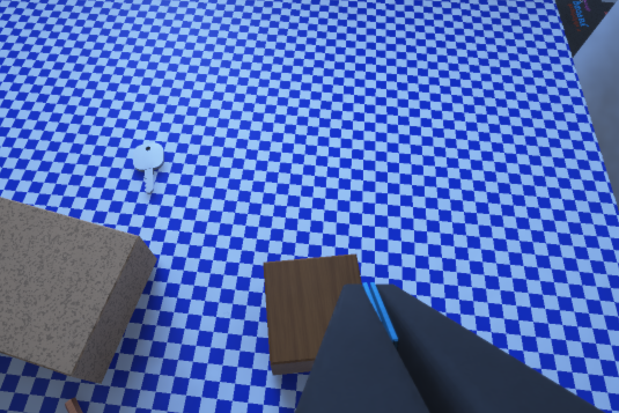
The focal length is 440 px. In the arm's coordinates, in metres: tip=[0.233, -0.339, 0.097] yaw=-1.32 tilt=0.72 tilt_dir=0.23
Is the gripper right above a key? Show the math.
Key: pixel (148, 162)
Spot straight below the gripper: (331, 352)
Gap right in the picture ≈ -0.127 m
Gap up in the picture ≈ 0.143 m
Picture right, in the arm's axes = (cos(yaw), sin(yaw)) = (cos(-1.32), sin(-1.32)) = (0.248, -0.969)
Picture up, in the arm's axes = (-sin(yaw), cos(yaw)) = (0.969, 0.248)
Move = gap right · picture right + gap up · picture up = -0.127 · (0.248, -0.969) + 0.143 · (0.969, 0.248) = (0.107, 0.159) m
Goal = tip + move = (0.233, -0.339) + (0.107, 0.159) = (0.340, -0.180) m
Length of the move = √(0.107² + 0.159²) = 0.192 m
Lined up (within 0.02 m)? 0.192 ≥ 0.02, so no
